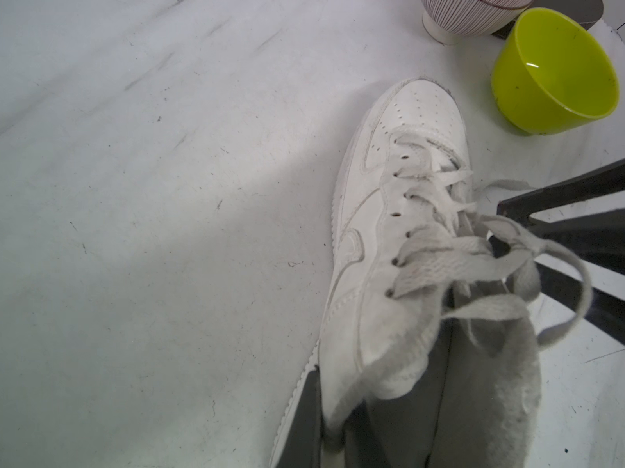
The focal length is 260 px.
Would you say the surface at (x=596, y=62) sits under 50 centimetres away from the camera? yes
I'd like the distance from the camera to the surface at (x=190, y=291). Report lengths in centimeters. Digits only. 16.0
distance camera the surface at (x=263, y=136)
Report lengths in centimeters. Digits only. 19.5
Based on this photo, what's the distance between the surface at (x=190, y=291) and the surface at (x=506, y=172)? Report lengths in centimeters. Digits only. 27.5
Please estimate how far the surface at (x=399, y=231) lies from the surface at (x=314, y=396). Report lengths in centimeters. Digits only. 5.7
I want to know how far the surface at (x=506, y=172) is from the camera. Report lengths in centimeters. Digits only. 23.3
Between the surface at (x=314, y=396) and the surface at (x=399, y=231), which is nearer the lens? surface at (x=314, y=396)
